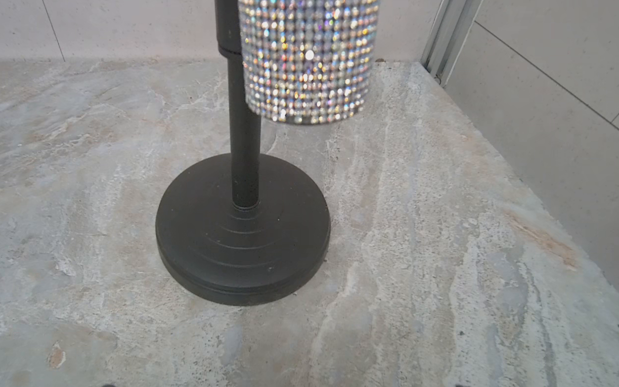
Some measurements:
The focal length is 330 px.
Say the depth of point (556, 367). -> 18.9cm.
Looking at this photo, is point (489, 187) or point (395, 262) farther from where the picture was taken? -> Point (489, 187).
Report the depth value at point (479, 171). -> 29.9cm.
Between point (556, 367) and point (395, 262), how far is it? -> 9.7cm.
Point (489, 187) and point (585, 234): distance? -> 10.2cm.
